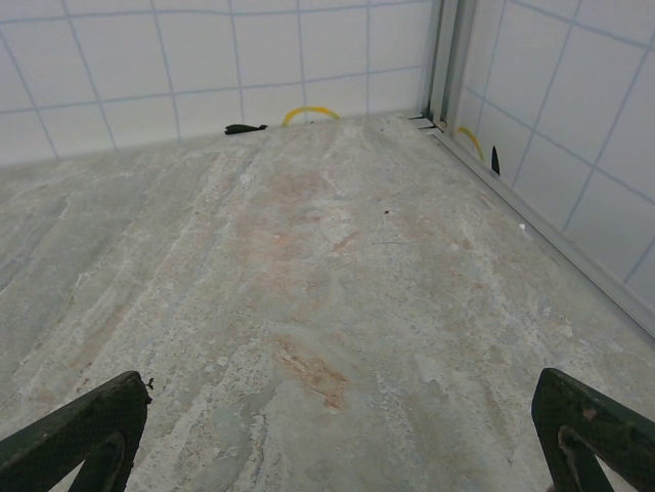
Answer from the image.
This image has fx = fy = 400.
### How much distance separates the camera from the spot at 23,219?
A) 32 cm
B) 60 cm
A)

### Camera distance of the spot at 135,333?
A) 23 cm
B) 14 cm
A)

### What is the range offset of the spot at 432,94 behind the spot at 385,437?
A) 31 cm
B) 66 cm
A)

### What's the z-distance of the spot at 331,108 from the camera?
A) 49 cm
B) 436 cm
C) 101 cm
D) 210 cm
A)

### Depth to the spot at 260,30, please.
A) 85 cm
B) 41 cm
B)

### Estimate the true distance between the spot at 23,219 and the spot at 135,333.
A) 36 cm
B) 18 cm
B)

### Checking: how far is the spot at 437,368 from my camera right now?
A) 21 cm
B) 63 cm
C) 37 cm
A)

